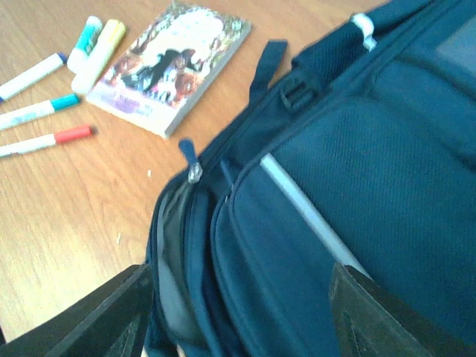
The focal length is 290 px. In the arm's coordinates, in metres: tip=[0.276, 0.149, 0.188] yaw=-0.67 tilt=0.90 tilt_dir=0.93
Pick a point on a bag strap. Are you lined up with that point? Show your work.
Bag strap: pixel (273, 52)
Where the gripper would land, going straight down: (248, 300)
Error right in the picture ≈ 0.030 m
Error up in the picture ≈ 0.284 m
Picture right, in the arm's axes = (cos(yaw), sin(yaw)) = (cos(-0.67), sin(-0.67)) = (0.784, -0.621)
Picture up, in the arm's axes = (-sin(yaw), cos(yaw)) = (0.621, 0.784)
Move = error right * picture right + error up * picture up = 0.030 * (0.784, -0.621) + 0.284 * (0.621, 0.784) = (0.200, 0.204) m
New position = tip + move = (0.276, 0.149) + (0.200, 0.204) = (0.476, 0.353) m
Length of the move = sqrt(0.200^2 + 0.204^2) = 0.286 m
Lined up (within 0.02 m)? 0.286 >= 0.02, so no
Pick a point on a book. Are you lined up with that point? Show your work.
Book: pixel (152, 85)
Where the gripper would land, going straight down: (248, 300)
Error right in the picture ≈ -0.115 m
Error up in the picture ≈ 0.238 m
Picture right, in the arm's axes = (cos(yaw), sin(yaw)) = (cos(-0.67), sin(-0.67)) = (0.784, -0.621)
Picture up, in the arm's axes = (-sin(yaw), cos(yaw)) = (0.621, 0.784)
Move = error right * picture right + error up * picture up = -0.115 * (0.784, -0.621) + 0.238 * (0.621, 0.784) = (0.058, 0.258) m
New position = tip + move = (0.276, 0.149) + (0.058, 0.258) = (0.334, 0.407) m
Length of the move = sqrt(0.058^2 + 0.258^2) = 0.264 m
Lined up (within 0.02 m)? 0.264 >= 0.02, so no
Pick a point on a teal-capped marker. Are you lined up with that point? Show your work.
Teal-capped marker: pixel (22, 115)
Where the gripper would land, going straight down: (248, 300)
Error right in the picture ≈ -0.271 m
Error up in the picture ≈ 0.202 m
Picture right, in the arm's axes = (cos(yaw), sin(yaw)) = (cos(-0.67), sin(-0.67)) = (0.784, -0.621)
Picture up, in the arm's axes = (-sin(yaw), cos(yaw)) = (0.621, 0.784)
Move = error right * picture right + error up * picture up = -0.271 * (0.784, -0.621) + 0.202 * (0.621, 0.784) = (-0.087, 0.327) m
New position = tip + move = (0.276, 0.149) + (-0.087, 0.327) = (0.189, 0.476) m
Length of the move = sqrt((-0.087)^2 + 0.327^2) = 0.338 m
Lined up (within 0.02 m)? 0.338 >= 0.02, so no
